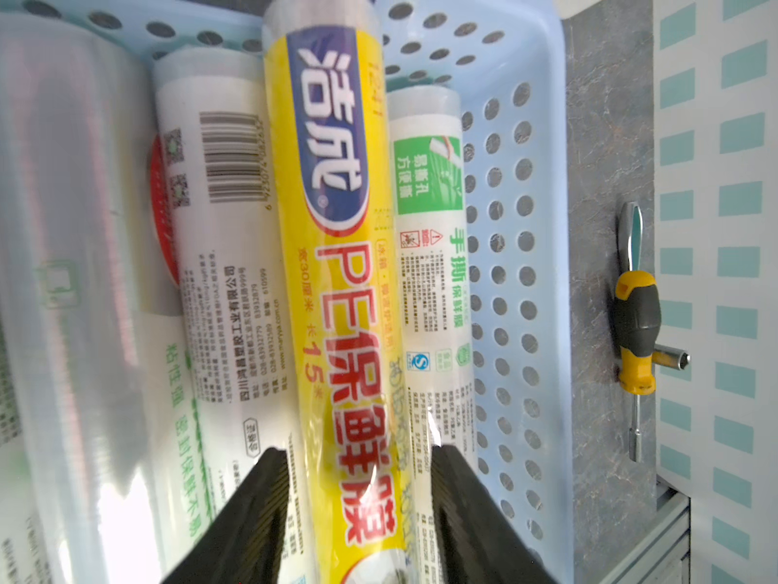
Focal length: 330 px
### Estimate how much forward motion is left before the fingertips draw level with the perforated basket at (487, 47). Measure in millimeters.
approx. 91 mm

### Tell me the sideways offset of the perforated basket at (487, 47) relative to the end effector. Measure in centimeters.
right: 5.3 cm

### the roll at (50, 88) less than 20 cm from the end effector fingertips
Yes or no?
yes

